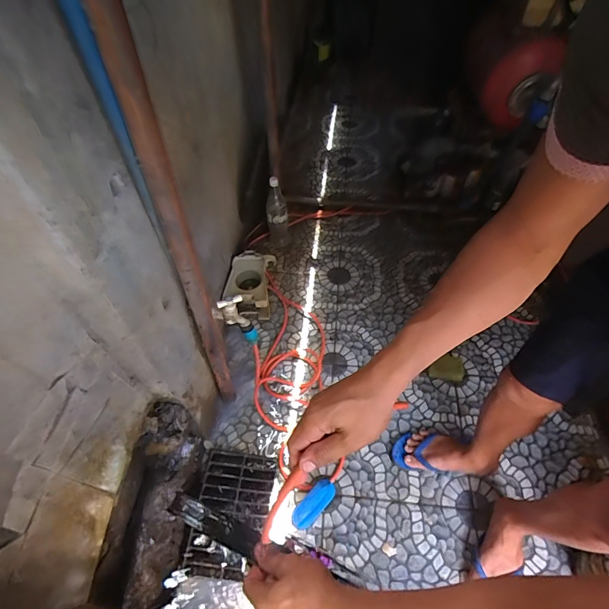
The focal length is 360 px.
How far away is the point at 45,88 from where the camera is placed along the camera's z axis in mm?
409

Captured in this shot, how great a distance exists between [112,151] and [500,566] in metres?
1.18

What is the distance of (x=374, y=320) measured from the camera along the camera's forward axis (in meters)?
1.34

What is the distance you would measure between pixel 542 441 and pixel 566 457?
65mm

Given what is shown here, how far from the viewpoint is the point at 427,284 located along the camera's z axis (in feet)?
4.66

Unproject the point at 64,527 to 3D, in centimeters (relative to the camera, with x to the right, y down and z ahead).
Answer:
(-39.5, 36.7, 59.9)

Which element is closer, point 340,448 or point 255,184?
point 340,448

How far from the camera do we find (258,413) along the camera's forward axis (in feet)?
3.77

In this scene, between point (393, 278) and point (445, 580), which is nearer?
point (445, 580)

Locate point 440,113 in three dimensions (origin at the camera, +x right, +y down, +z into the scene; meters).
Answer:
(0.631, -0.886, 1.693)

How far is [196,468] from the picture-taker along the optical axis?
1.06 m

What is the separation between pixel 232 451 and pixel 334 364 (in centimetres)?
42.4

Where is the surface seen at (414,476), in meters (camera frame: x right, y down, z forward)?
(0.308, 0.484, 1.024)

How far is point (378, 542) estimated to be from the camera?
93.5 centimetres

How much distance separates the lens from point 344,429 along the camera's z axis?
0.36 m

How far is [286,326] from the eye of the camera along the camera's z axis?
1343mm

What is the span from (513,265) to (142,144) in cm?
50.9

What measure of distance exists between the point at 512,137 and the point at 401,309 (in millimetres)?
684

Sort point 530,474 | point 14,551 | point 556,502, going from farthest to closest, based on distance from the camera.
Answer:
point 530,474, point 556,502, point 14,551

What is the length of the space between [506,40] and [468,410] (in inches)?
57.33

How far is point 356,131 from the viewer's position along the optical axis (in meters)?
2.12

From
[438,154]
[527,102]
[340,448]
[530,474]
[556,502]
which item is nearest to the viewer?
[340,448]

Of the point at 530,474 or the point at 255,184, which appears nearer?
the point at 530,474
